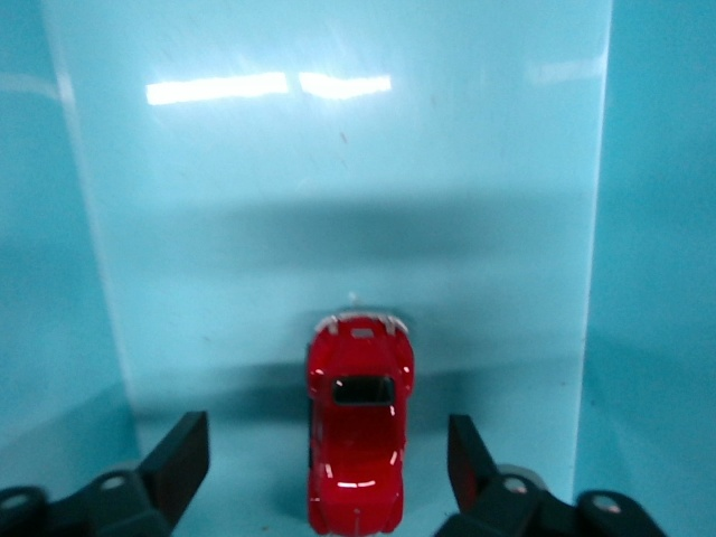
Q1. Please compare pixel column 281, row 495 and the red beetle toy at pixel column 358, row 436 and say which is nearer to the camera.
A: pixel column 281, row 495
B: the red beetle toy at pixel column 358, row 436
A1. B

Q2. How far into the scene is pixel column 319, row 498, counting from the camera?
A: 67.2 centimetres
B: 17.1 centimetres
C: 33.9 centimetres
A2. B

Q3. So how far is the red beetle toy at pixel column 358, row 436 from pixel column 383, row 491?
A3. 2.4 centimetres

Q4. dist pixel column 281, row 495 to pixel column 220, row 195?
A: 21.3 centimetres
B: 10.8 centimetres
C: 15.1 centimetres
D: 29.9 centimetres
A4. C

